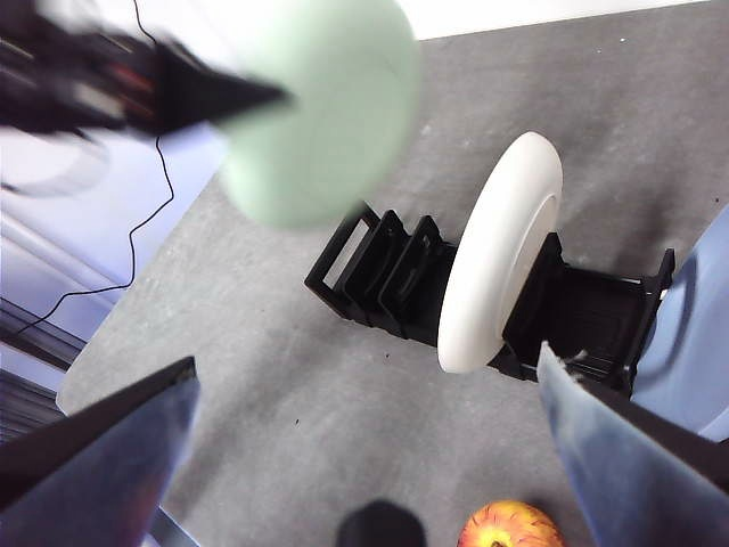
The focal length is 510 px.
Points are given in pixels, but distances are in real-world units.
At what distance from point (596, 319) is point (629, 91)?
0.29m

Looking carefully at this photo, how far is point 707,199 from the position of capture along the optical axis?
0.46m

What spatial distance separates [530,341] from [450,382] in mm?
86

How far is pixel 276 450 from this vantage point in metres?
0.08

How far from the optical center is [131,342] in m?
0.78

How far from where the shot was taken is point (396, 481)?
456mm

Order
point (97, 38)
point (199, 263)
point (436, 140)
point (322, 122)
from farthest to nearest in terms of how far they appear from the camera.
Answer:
point (199, 263) → point (436, 140) → point (322, 122) → point (97, 38)

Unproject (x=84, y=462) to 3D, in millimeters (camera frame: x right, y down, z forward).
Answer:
(-41, 27, 74)

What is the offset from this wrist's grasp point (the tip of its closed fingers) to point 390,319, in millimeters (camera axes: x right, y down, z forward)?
(17, 23, 394)

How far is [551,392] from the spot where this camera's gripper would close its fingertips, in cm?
4.4

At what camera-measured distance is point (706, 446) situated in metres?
0.08

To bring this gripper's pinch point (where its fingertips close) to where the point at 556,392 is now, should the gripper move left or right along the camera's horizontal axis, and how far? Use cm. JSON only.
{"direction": "right", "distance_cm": 3.9}

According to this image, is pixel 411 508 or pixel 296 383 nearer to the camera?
pixel 411 508

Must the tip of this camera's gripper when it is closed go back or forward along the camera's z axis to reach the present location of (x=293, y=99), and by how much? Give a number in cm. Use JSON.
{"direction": "forward", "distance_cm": 17.4}

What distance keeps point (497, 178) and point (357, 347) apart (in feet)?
0.97

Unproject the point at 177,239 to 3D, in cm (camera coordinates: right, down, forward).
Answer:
(-33.7, -5.5, 88.5)

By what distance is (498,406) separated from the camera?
17.95 inches

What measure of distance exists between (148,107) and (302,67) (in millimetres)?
89

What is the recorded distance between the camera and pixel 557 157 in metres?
0.39

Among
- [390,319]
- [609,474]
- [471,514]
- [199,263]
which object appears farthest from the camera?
[199,263]

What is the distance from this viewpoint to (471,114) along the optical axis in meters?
0.69

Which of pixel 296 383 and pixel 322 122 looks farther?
pixel 296 383

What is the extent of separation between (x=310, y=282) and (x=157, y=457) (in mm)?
457

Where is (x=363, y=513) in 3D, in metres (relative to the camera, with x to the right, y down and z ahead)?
(-0.009, 0.215, 0.458)

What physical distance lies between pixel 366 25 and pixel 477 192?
33.2cm

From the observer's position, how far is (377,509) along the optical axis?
454 mm
